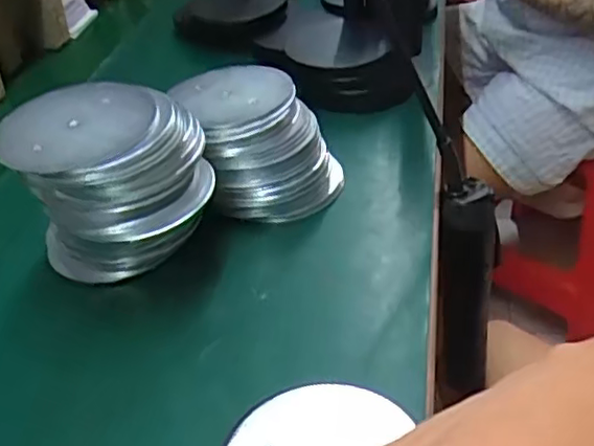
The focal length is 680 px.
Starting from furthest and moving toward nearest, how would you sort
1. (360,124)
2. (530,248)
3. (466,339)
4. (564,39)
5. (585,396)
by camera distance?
(530,248)
(564,39)
(360,124)
(466,339)
(585,396)

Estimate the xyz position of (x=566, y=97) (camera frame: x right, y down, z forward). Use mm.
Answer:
(377, -175, 952)

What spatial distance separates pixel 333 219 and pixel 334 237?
19 millimetres

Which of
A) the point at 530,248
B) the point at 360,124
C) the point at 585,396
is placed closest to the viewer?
the point at 585,396

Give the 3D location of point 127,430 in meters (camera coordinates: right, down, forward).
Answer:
(-0.086, 0.105, 0.345)

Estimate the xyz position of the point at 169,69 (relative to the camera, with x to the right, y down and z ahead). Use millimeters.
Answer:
(-135, -163, 727)

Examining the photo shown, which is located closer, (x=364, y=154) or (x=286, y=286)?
(x=286, y=286)

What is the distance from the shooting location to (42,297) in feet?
1.42

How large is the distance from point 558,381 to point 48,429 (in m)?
0.25

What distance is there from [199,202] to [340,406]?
5.77 inches

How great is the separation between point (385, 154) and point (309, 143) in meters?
0.09

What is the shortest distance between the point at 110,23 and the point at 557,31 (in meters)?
0.60

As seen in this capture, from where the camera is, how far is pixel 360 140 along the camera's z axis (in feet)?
1.78

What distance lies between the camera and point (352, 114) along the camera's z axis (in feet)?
1.86

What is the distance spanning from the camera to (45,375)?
0.38 metres

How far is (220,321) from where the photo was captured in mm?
398

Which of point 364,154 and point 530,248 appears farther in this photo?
point 530,248

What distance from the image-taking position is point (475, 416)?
10.86 inches

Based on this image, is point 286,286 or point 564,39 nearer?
point 286,286

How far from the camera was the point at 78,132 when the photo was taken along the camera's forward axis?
0.39 m

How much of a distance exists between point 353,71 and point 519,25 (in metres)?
0.56

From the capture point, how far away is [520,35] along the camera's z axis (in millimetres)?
1007

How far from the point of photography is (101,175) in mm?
365
